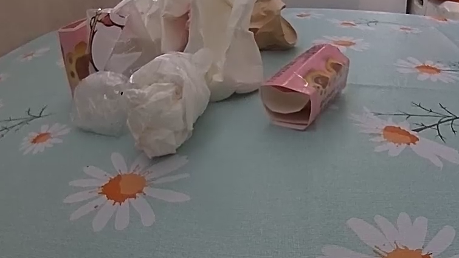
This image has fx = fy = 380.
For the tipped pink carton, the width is 4 cm.
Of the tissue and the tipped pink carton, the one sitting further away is the tipped pink carton.
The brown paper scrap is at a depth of 31 cm.
